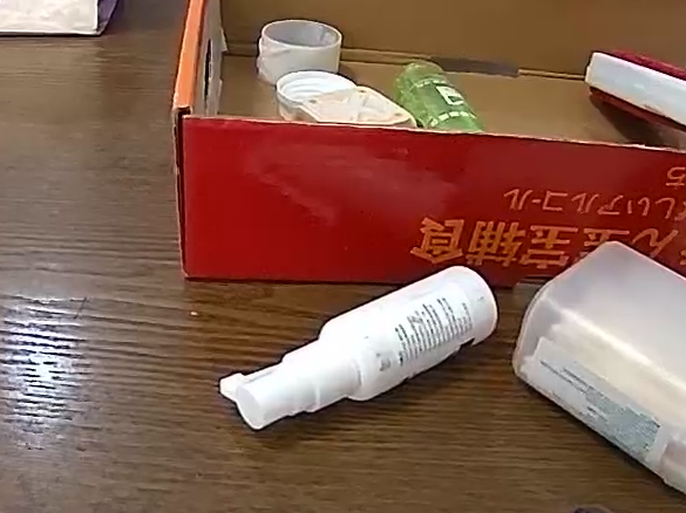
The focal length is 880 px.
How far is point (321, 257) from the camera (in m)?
0.329
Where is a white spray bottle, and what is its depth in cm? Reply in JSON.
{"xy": [366, 344], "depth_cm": 27.4}
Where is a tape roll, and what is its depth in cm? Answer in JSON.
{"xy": [298, 49], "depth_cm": 46.0}
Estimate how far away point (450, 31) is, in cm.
50.3
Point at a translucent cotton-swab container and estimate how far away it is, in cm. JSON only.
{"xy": [653, 366], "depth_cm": 25.6}
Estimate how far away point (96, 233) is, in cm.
35.9
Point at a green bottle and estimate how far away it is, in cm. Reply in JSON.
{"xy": [439, 96], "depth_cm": 40.5}
